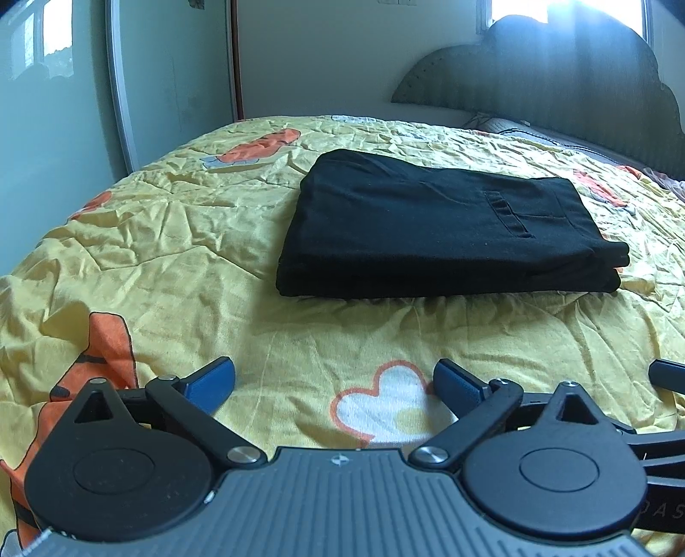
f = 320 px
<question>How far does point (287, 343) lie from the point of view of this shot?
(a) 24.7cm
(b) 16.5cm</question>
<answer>(b) 16.5cm</answer>
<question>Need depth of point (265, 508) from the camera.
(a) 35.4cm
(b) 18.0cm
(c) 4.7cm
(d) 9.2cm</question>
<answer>(c) 4.7cm</answer>
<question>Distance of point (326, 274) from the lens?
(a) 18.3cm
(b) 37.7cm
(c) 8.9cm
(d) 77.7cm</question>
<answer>(a) 18.3cm</answer>
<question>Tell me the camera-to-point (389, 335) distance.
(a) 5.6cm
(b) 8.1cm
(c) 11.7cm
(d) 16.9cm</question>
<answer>(d) 16.9cm</answer>
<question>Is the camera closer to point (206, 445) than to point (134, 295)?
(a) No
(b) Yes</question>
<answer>(b) Yes</answer>
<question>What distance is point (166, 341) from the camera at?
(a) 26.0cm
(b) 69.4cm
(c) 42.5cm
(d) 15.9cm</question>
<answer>(d) 15.9cm</answer>
